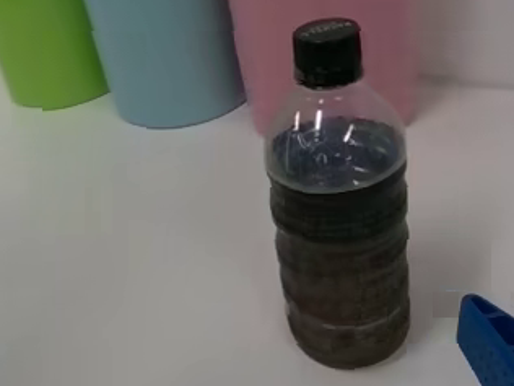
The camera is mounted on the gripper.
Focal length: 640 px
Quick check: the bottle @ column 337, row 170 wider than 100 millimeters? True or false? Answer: False
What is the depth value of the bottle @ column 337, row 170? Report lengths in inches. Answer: 11.2
